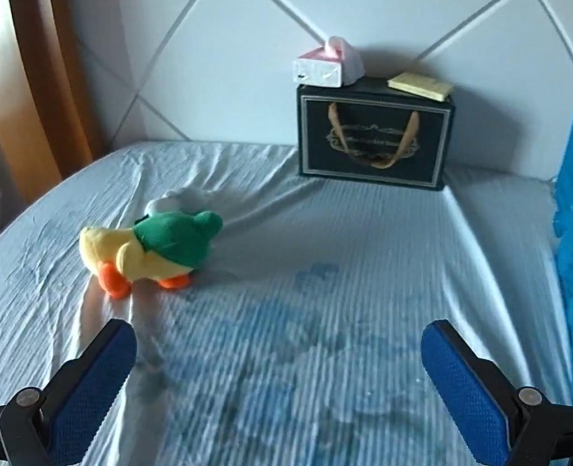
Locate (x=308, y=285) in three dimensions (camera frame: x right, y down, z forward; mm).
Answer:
(30, 73, 474)

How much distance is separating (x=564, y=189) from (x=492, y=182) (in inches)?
9.94

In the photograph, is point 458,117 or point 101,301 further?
point 458,117

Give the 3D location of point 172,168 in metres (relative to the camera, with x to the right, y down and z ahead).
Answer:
(-0.255, -0.143, 0.735)

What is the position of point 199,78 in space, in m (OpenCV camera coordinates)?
(-0.201, -0.357, 0.729)

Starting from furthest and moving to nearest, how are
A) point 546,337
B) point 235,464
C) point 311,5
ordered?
point 311,5, point 546,337, point 235,464

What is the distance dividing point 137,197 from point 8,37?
1.975 feet

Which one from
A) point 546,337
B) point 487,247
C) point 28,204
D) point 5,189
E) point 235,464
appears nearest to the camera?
point 235,464

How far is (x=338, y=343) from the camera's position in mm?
403

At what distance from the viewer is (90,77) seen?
780mm

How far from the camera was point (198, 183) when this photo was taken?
675 millimetres

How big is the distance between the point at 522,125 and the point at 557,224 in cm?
31.0

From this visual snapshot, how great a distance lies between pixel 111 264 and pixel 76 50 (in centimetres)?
66.3

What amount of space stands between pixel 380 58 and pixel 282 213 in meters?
0.368

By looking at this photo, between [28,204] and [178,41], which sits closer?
[178,41]

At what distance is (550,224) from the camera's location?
1.751 feet

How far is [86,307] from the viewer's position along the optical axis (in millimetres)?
440

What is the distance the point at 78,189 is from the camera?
699mm

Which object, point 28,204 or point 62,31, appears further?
point 28,204

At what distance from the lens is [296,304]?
17.77 inches

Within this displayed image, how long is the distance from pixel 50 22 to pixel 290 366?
2.932 feet

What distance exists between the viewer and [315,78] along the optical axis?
547 mm

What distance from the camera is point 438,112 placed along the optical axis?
0.523 meters
